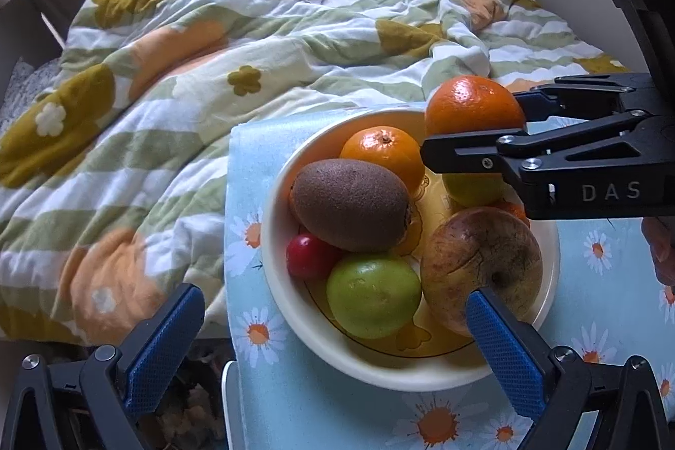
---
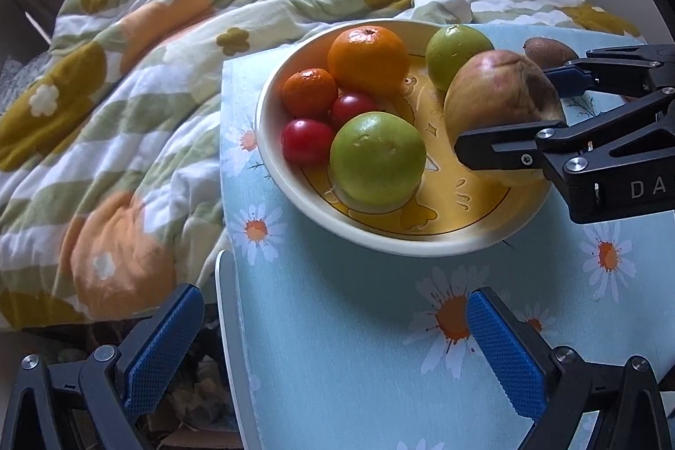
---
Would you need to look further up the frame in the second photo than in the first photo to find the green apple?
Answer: Yes
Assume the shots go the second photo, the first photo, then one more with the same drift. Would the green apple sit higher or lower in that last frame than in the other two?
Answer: Lower
